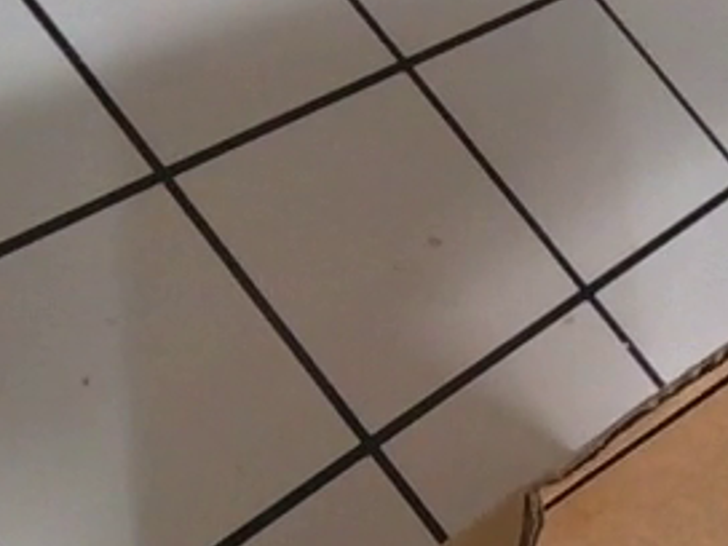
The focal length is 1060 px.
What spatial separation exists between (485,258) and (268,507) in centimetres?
11.4

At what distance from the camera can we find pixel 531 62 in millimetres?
396

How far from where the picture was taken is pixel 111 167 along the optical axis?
317 millimetres

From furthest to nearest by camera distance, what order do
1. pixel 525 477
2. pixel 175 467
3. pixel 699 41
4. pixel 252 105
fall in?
pixel 699 41 → pixel 252 105 → pixel 525 477 → pixel 175 467

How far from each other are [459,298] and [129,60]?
0.405 feet

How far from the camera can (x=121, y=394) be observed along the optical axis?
28.4cm

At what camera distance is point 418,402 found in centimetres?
31.2

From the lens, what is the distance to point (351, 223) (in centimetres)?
33.5

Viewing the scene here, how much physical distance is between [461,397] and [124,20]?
156 mm

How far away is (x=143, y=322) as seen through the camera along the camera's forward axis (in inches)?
11.67

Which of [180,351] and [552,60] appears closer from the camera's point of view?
[180,351]

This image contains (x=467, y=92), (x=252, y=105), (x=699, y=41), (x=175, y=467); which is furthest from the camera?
(x=699, y=41)

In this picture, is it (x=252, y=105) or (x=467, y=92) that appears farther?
(x=467, y=92)

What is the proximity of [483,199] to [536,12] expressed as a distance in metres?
0.094

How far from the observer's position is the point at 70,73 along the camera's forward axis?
1.075 feet

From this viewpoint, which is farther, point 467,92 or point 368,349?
point 467,92

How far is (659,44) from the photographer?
42.7 cm

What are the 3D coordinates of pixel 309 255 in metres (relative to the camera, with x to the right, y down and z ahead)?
(-0.016, -0.005, 0.324)

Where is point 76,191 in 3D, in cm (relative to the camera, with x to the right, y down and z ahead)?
(-8.0, -2.2, 30.9)

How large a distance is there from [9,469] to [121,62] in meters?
0.133

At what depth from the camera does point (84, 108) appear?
324 millimetres

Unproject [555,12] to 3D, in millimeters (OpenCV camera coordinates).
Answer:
(73, -98, 414)

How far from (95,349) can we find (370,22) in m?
0.158
